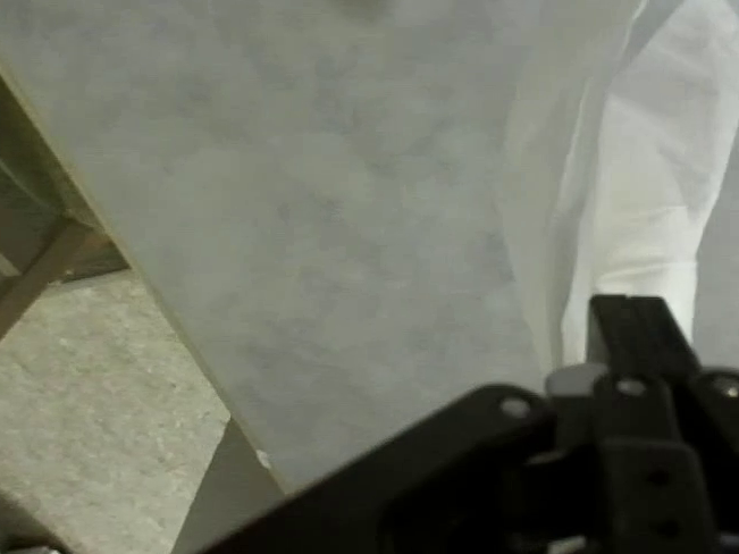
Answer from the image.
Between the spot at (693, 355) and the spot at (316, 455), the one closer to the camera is the spot at (693, 355).
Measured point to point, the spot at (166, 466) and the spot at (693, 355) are 84.7 inches apart.
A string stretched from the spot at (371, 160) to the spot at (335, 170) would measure 1.1 inches.
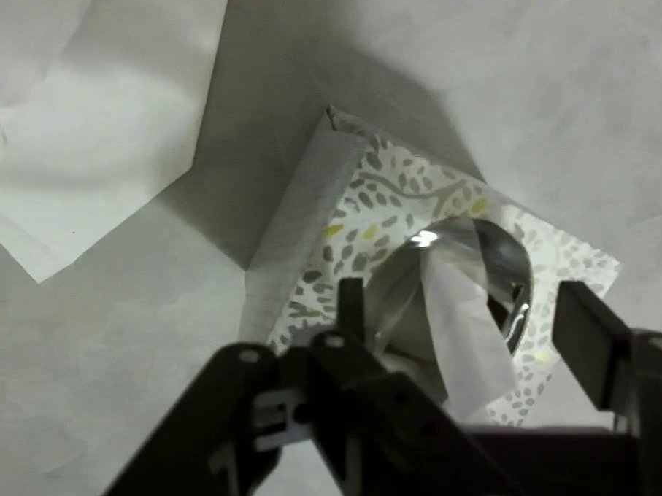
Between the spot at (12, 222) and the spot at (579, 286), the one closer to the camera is the spot at (579, 286).
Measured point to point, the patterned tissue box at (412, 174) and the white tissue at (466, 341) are 2.3 inches apart.
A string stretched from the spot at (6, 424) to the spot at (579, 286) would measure 13.4 inches.
